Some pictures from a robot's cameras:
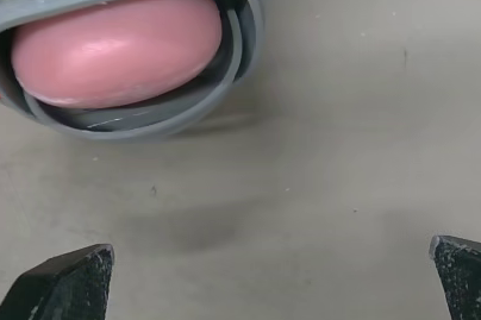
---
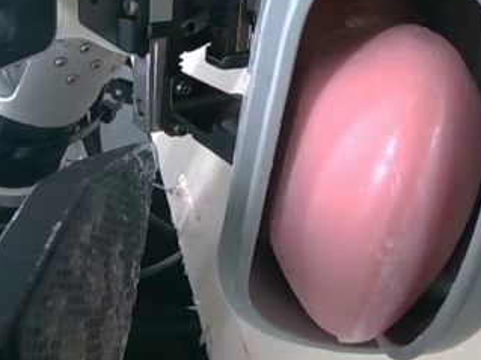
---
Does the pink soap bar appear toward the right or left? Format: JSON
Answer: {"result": "right"}
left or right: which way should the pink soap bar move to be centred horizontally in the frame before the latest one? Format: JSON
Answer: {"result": "right"}
